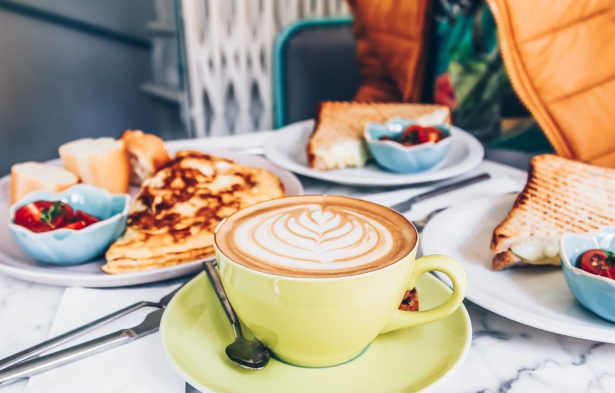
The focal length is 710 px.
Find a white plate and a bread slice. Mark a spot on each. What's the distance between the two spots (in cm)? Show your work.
White plate: at (372, 173), depth ~ 72.0 cm
Bread slice: at (351, 128), depth ~ 77.0 cm
Offset in the image plane ~ 5.4 cm
Depth offset = 77.0 - 72.0 = 5.0 cm
Total distance = sqrt(offset in the image plane**2 + depth offset**2) = sqrt(5.4**2 + 5.0**2) = 7.4 cm
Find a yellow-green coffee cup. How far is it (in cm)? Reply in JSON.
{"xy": [332, 306], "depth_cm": 40.3}
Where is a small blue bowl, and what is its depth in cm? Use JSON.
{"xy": [72, 238], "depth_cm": 52.2}
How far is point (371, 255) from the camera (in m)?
0.42
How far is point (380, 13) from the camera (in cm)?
94.7
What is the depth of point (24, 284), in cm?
52.6
